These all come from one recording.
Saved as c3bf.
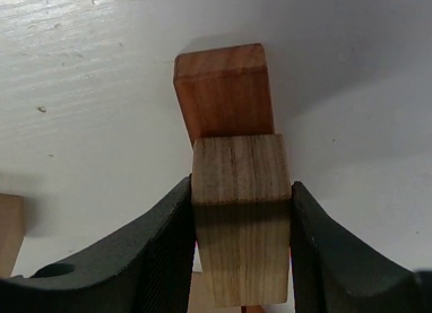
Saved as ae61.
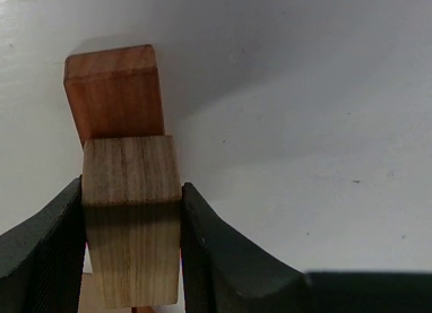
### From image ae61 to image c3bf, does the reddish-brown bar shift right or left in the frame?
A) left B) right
B)

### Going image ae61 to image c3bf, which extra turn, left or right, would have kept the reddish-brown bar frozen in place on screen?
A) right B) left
A)

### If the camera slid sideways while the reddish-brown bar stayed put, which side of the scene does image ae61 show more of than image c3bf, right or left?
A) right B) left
A)

